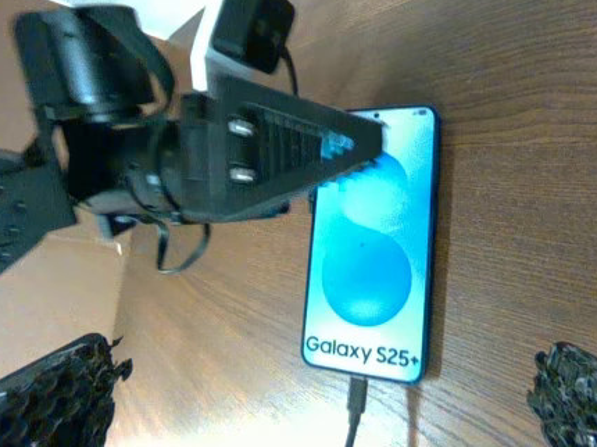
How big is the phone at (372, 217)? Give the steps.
Actual size ≈ 16.2 cm
Edges: (362, 374), (380, 108)
Size in pixels = sqrt((380 - 362)^2 + (374 - 108)^2) = 267 px
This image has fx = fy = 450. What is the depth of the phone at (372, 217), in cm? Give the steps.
Depth = focal length * actual size / size in pixels = 450 * 16.2 / 267 = 27.3 cm
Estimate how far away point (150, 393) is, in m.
0.62
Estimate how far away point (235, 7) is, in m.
0.24
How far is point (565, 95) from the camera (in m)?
0.21
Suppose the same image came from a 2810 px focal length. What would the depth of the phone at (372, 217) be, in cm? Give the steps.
Depth = focal length * actual size / size in pixels = 2810 * 16.2 / 267 = 170.5 cm
